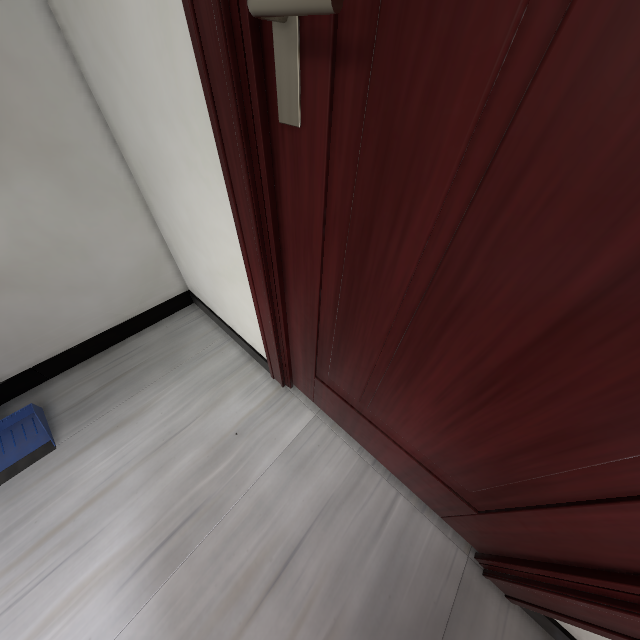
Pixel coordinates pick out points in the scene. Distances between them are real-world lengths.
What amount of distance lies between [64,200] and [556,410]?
1.357 metres

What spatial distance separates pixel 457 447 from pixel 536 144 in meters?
0.524

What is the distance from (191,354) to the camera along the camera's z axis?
111.3cm

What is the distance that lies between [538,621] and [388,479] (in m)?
0.448

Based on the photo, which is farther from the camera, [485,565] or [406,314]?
[485,565]

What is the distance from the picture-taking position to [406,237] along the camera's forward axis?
12.50 inches

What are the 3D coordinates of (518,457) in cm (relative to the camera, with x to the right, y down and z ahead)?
(33.8, 23.4, 39.6)

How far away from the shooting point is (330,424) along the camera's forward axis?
3.039 feet

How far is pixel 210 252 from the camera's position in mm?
768

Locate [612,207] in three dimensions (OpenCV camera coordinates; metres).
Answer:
(0.236, -0.091, 0.188)

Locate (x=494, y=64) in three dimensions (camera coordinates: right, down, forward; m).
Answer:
(0.142, -0.207, 0.189)

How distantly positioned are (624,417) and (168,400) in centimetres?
121.6

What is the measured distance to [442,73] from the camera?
0.693 feet

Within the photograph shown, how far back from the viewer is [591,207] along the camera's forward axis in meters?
0.196

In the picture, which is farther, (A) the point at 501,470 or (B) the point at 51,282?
(B) the point at 51,282

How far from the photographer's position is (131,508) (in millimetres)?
732

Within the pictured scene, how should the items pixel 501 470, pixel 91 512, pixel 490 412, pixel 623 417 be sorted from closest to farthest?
1. pixel 623 417
2. pixel 490 412
3. pixel 501 470
4. pixel 91 512

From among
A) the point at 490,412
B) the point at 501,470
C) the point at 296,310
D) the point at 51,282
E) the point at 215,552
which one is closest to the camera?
the point at 490,412

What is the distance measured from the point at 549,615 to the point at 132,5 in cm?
147.1

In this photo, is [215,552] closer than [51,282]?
Yes

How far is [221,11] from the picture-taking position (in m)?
0.278

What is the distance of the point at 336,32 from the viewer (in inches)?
9.83

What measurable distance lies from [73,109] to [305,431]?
127.8cm
